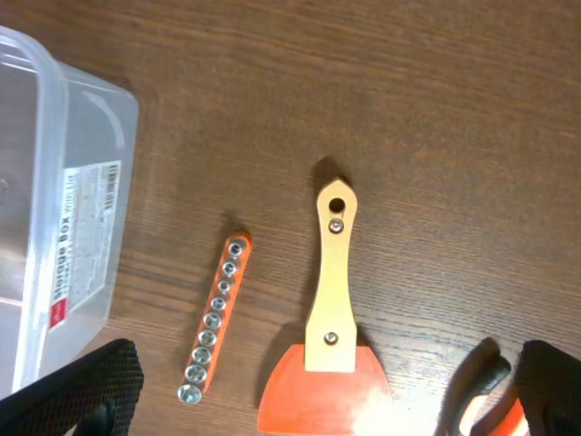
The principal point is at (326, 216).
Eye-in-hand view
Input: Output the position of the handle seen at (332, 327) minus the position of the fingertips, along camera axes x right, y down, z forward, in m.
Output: [0.004, 0.040, 0.170]
